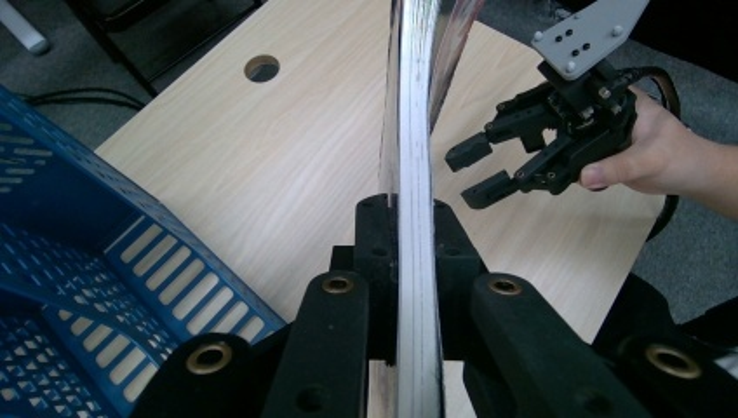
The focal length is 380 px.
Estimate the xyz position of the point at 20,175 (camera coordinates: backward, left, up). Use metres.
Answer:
(-0.311, 0.289, 0.028)

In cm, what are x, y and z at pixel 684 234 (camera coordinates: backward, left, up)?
(-109.3, -92.3, -7.3)

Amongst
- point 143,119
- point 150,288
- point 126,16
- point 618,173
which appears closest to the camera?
point 618,173

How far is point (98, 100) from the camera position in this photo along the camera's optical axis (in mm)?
1329

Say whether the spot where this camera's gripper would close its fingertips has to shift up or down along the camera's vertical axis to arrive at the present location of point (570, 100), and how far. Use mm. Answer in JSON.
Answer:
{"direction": "up", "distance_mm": 84}

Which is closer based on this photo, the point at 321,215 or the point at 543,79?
the point at 321,215

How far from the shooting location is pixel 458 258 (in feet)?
0.265

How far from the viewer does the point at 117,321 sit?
0.306 m

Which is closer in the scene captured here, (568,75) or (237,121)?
(568,75)

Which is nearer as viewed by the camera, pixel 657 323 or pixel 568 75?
pixel 568 75

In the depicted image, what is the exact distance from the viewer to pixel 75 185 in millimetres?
355

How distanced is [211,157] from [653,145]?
1.492ft

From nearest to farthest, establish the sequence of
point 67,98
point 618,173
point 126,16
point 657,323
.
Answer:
point 618,173 → point 657,323 → point 126,16 → point 67,98

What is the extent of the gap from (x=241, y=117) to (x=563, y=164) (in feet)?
1.283

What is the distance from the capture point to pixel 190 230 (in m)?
0.431

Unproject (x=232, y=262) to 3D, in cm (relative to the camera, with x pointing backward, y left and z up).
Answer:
(-42.4, 15.3, -5.9)

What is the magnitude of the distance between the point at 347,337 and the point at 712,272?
139.2 centimetres

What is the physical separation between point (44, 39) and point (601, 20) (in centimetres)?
187.6

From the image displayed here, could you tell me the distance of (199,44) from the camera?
4.348 ft

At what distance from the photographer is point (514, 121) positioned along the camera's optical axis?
0.322 meters

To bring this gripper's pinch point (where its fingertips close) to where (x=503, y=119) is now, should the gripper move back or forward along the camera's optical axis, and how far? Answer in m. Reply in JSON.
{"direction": "forward", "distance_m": 0.218}

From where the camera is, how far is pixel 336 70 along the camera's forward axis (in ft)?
1.708

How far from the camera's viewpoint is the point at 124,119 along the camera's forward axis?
50.85 inches

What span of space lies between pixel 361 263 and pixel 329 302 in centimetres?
1.5

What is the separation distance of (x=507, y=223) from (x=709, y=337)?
373 mm

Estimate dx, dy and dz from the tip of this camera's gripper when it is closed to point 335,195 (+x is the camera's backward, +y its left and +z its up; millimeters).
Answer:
(-337, 50, 23)

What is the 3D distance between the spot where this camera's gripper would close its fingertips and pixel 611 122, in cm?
23.1
